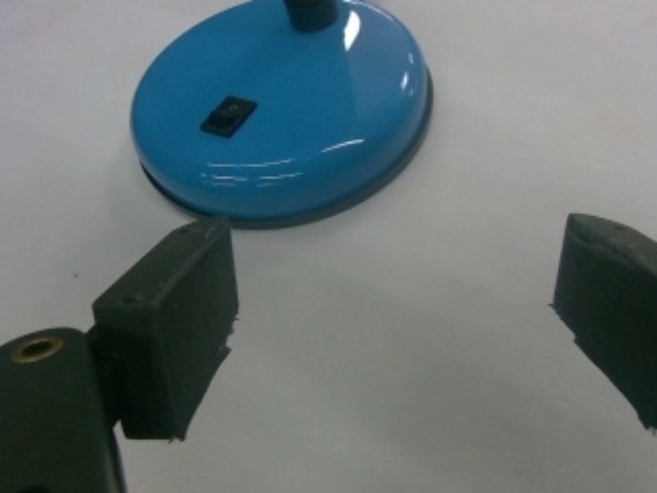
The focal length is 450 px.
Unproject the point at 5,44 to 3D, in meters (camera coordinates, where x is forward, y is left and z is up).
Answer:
(0.302, 0.206, 0.130)

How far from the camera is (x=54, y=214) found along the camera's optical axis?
209 millimetres

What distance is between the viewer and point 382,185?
0.611 feet

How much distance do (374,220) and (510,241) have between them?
0.053 meters

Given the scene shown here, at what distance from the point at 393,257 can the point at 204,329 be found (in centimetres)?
9.8

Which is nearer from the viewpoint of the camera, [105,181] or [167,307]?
[167,307]

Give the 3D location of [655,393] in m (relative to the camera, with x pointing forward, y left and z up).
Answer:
(0.070, -0.055, -0.025)

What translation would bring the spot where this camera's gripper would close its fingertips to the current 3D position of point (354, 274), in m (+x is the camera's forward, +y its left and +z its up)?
(0.056, 0.008, -0.002)

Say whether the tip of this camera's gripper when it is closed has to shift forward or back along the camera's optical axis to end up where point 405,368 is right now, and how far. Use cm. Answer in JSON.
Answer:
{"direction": "forward", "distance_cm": 3.3}

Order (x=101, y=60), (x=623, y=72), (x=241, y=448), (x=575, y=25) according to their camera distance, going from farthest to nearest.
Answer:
1. (x=101, y=60)
2. (x=575, y=25)
3. (x=623, y=72)
4. (x=241, y=448)

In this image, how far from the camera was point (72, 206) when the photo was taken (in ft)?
0.690

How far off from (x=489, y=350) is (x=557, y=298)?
0.053 m

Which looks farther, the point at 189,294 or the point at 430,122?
the point at 430,122

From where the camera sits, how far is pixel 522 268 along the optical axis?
0.516 ft

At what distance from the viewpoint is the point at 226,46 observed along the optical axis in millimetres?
216

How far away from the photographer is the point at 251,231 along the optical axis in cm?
18.6

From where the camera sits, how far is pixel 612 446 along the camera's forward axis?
0.122 meters

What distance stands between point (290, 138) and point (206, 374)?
0.380ft

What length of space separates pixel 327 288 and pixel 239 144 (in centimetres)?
6.7

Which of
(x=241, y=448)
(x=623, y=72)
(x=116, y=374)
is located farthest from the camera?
(x=623, y=72)

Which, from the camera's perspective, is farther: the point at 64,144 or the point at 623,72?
the point at 64,144

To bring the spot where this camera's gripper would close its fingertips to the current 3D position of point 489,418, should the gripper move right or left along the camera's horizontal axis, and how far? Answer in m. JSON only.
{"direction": "right", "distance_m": 0.031}

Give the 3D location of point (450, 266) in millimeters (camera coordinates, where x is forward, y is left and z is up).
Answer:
(162, -45, -7)

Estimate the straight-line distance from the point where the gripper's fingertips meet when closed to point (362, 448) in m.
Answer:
0.058

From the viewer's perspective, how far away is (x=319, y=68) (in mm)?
197

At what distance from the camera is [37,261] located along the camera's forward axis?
0.641 ft

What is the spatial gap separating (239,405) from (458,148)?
5.36 inches
